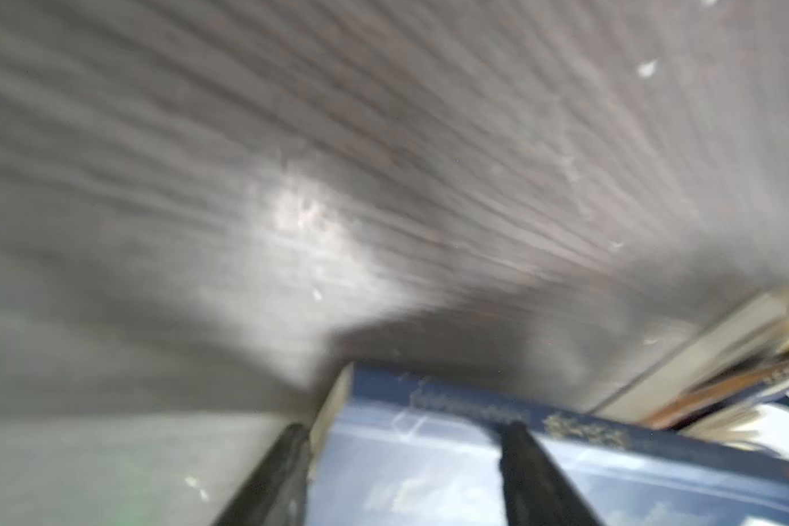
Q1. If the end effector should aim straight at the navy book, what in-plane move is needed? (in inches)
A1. Right by 4.0in and down by 1.7in

